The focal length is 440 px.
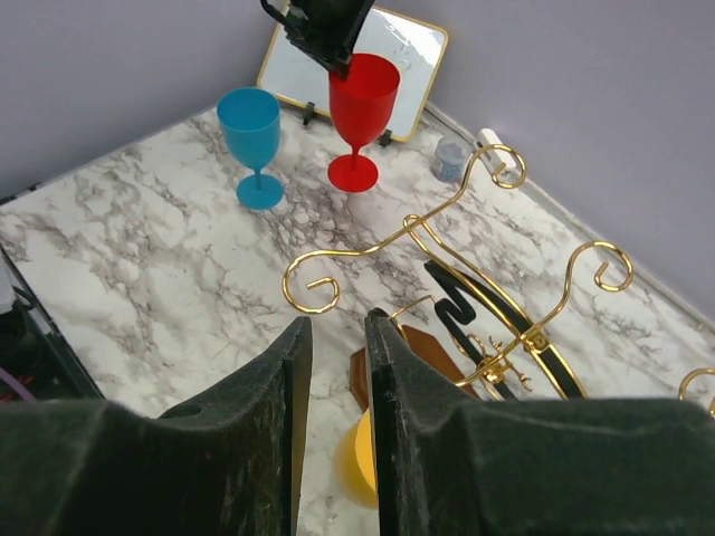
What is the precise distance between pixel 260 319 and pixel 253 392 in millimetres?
531

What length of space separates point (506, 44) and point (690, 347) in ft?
1.814

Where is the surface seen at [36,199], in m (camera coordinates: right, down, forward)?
(-0.487, -0.107, 0.654)

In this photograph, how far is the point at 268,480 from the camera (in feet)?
0.236

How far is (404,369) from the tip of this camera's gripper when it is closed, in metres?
0.055

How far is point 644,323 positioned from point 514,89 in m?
0.430

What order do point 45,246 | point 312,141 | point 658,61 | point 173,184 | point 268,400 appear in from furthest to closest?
point 312,141, point 173,184, point 45,246, point 658,61, point 268,400

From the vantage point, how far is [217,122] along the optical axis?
2.554ft

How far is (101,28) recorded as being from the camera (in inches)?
24.05

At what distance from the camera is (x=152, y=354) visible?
0.559 meters

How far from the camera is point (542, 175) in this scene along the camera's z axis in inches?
31.09

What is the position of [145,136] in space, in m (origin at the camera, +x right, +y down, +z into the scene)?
(-0.384, -0.239, 0.783)

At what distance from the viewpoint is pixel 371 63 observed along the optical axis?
0.503m

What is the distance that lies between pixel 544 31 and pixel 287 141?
0.440m

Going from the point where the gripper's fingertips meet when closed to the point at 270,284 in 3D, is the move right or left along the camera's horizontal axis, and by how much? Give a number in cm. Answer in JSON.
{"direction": "left", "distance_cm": 12.0}

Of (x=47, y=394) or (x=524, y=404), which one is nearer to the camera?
(x=524, y=404)

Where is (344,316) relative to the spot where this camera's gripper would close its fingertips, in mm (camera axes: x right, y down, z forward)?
(-14, 47, 469)

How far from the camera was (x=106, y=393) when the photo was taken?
1.731 ft

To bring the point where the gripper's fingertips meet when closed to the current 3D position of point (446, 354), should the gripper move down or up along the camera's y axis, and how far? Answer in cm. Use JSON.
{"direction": "down", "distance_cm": 9.6}

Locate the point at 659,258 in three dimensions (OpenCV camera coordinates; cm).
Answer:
(49.0, -1.9, 71.0)

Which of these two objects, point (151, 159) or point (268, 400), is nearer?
point (268, 400)

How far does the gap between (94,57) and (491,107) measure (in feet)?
2.109

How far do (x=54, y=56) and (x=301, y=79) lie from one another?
370 millimetres

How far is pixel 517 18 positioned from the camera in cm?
66.2

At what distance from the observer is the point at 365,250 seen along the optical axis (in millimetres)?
646

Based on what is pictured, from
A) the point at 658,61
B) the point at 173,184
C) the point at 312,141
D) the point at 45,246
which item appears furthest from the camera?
the point at 312,141

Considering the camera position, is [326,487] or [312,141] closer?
[326,487]
